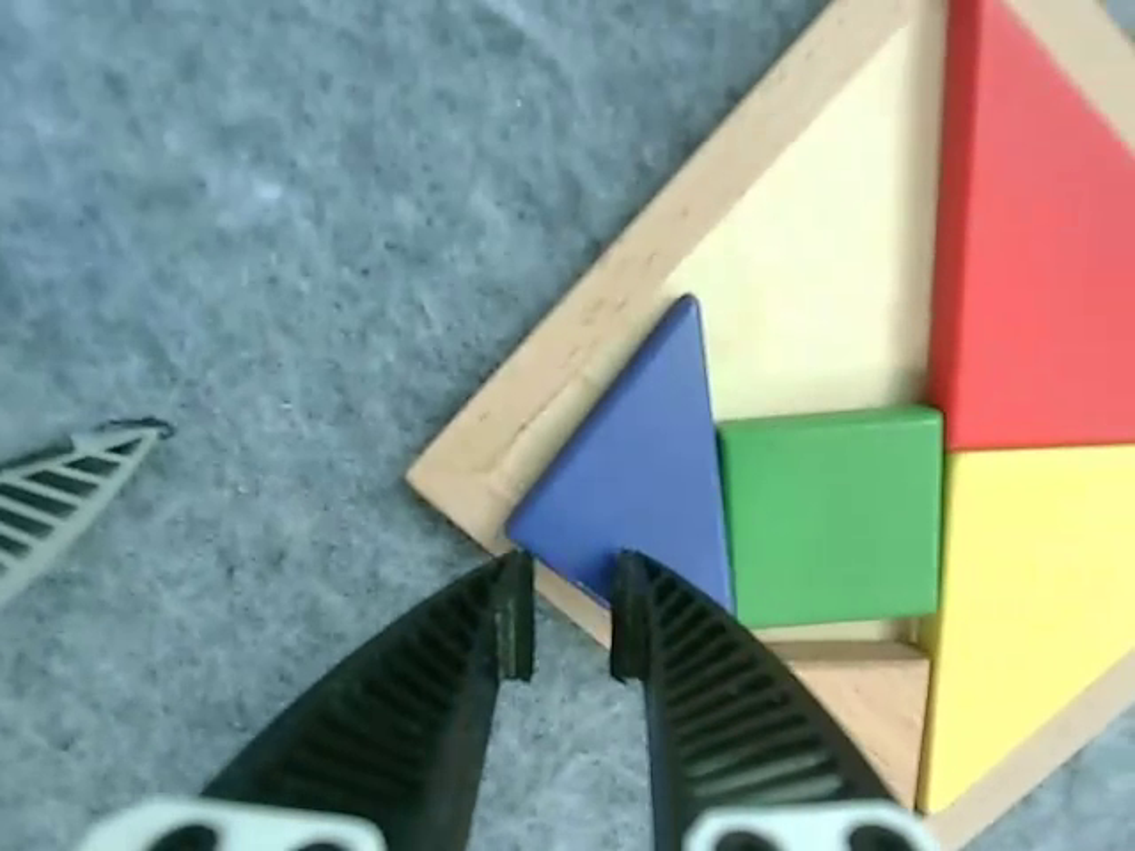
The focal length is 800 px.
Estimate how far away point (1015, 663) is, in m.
0.137
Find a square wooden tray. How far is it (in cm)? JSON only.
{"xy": [628, 302], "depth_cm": 12.3}
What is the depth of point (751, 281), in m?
0.127
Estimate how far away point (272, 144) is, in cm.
12.3
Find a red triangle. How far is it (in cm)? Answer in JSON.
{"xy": [1036, 233], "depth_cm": 12.0}
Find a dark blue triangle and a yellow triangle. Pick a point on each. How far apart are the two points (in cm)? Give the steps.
Dark blue triangle: at (648, 481), depth ~ 12.5 cm
Yellow triangle: at (1036, 585), depth ~ 13.4 cm
Gap across the image ~ 6.7 cm
Depth gap = 13.4 - 12.5 = 0.9 cm
Total distance = sqrt(gap across the image**2 + depth gap**2) = sqrt(6.7**2 + 0.9**2) = 6.8 cm
